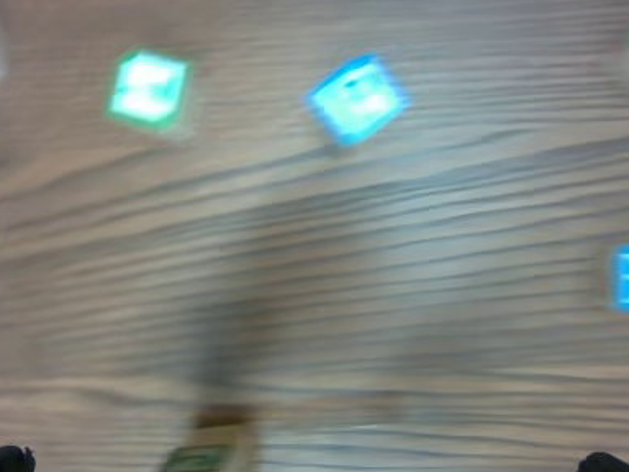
Operator: Scanning the picture right to left like Arabic text, which would you reach first, the green-faced cube at pixel (151, 87) or the blue-faced cube at pixel (359, 99)?
Robot: the blue-faced cube
Operator: To stop the green-faced cube at pixel (151, 87) from being pushed sideways into the blue-faced cube at pixel (359, 99), which side of the green-faced cube at pixel (151, 87) should a stopper go on, right or left, as the camera sees it?
Robot: right
